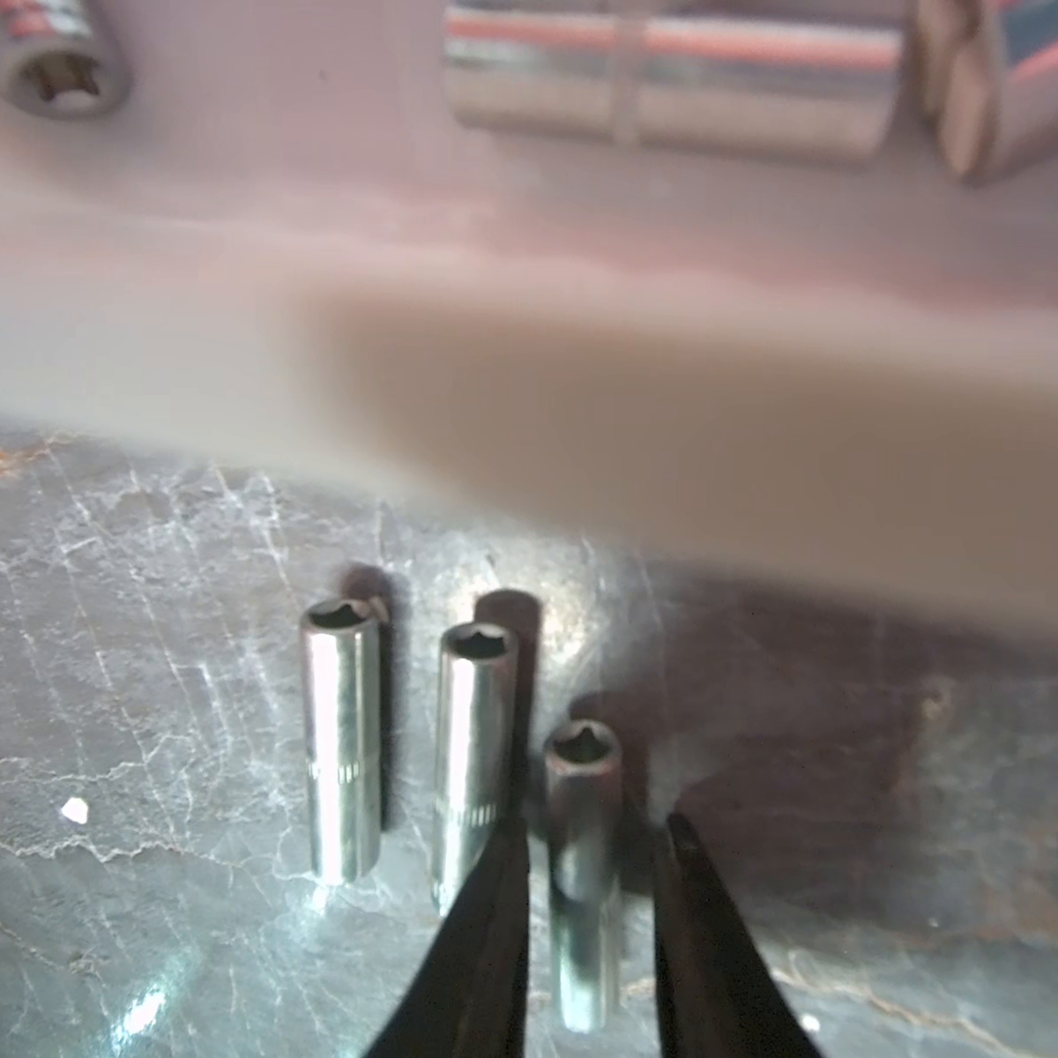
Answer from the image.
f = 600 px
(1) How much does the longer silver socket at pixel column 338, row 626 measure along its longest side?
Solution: 4.8 centimeters
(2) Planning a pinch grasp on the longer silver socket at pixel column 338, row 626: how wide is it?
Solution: 1.2 centimeters
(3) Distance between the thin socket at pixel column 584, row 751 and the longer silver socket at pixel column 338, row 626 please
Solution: 4.3 centimeters
